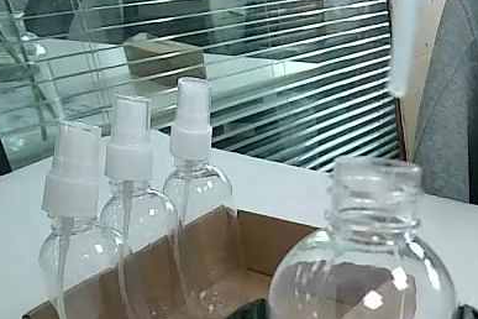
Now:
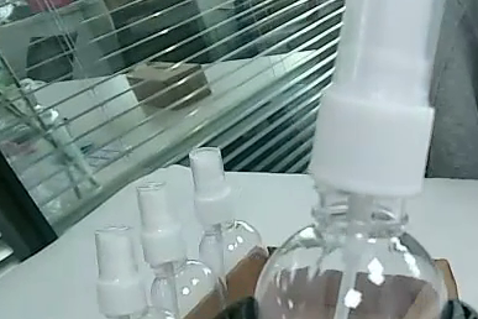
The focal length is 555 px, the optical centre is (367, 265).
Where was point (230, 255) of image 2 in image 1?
[196, 198]
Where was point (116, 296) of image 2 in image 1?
[67, 195]
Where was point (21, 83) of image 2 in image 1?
[15, 11]
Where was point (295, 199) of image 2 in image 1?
[269, 185]
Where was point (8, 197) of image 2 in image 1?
out of view
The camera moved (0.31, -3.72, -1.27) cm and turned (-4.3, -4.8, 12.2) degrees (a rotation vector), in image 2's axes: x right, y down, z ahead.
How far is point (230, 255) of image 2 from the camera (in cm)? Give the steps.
In image 1: (196, 198)
Lens distortion: small
With the camera's turn undone = (196, 198) rotated by (4.3, 4.8, -12.2) degrees = (230, 190)
Shift in y = 190 - 255 = -65 px
Pixels from centre = 190 - 265 = -75 px
Depth = (focal length * move down - pixels from centre * move ahead) / shift = (555 * (-3.72) - (-75) * (-1.27)) / (-65) = (-2064.6 - 95.25) / (-65) = -2159.85 / (-65) = 33.2 cm
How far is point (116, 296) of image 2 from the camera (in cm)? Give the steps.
In image 1: (67, 195)
Lens distortion: small
With the camera's turn undone = (67, 195) rotated by (4.3, 4.8, -12.2) degrees = (110, 215)
Shift in y = 215 - 296 = -81 px
Pixels from centre = 215 - 265 = -50 px
Depth = (focal length * move down - pixels from centre * move ahead) / shift = (555 * (-3.72) - (-50) * (-1.27)) / (-81) = (-2064.6 - 63.5) / (-81) = -2128.1 / (-81) = 26.3 cm
